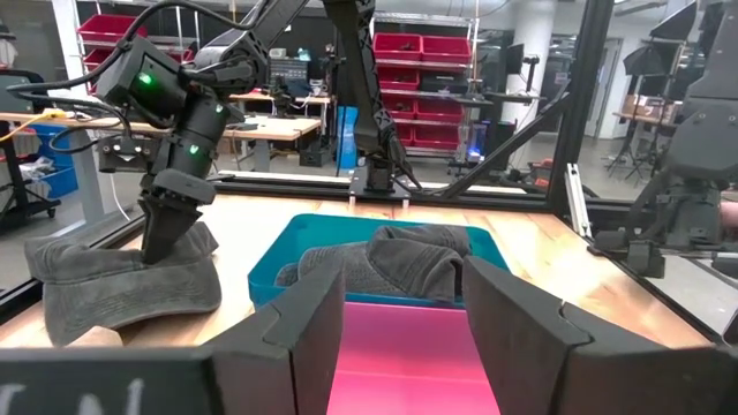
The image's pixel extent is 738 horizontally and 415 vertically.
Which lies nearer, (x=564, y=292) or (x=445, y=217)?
(x=564, y=292)

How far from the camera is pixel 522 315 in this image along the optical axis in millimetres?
72

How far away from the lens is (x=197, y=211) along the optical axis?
414mm

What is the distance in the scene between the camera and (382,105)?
2.283 feet

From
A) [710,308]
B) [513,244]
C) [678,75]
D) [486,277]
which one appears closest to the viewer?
[486,277]

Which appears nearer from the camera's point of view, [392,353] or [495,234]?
[392,353]

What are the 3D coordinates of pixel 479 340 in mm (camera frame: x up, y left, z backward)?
(-32, -27, -93)

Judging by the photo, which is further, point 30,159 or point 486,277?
point 30,159

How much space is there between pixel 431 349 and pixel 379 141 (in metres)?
0.44

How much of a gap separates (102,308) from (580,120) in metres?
0.83

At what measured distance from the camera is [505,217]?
776 mm

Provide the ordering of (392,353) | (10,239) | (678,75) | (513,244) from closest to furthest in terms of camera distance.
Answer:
(392,353) < (513,244) < (10,239) < (678,75)

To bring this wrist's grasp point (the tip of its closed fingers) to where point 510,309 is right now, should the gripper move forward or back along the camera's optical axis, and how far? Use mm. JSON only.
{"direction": "back", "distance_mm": 33}

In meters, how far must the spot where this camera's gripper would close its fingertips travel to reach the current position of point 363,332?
0.25

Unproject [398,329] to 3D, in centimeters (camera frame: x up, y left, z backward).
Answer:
(-10.8, -2.4, -34.3)

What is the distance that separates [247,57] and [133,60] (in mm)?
125

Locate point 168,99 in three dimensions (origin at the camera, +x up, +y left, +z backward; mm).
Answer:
(120, 219, -399)

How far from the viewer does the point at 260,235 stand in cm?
60.2

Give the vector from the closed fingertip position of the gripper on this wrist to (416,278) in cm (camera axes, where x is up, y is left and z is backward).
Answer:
(-4.7, -3.4, -25.7)

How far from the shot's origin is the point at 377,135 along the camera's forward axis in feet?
2.28

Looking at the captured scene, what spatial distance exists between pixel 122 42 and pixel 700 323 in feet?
2.40

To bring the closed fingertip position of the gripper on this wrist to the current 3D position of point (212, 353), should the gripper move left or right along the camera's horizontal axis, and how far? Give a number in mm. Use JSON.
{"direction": "left", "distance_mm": 25}

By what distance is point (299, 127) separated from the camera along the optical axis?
2278 mm

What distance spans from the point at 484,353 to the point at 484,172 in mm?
778

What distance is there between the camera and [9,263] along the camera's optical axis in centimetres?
196.0

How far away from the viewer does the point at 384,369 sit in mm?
340

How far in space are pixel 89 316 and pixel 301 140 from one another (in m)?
2.13
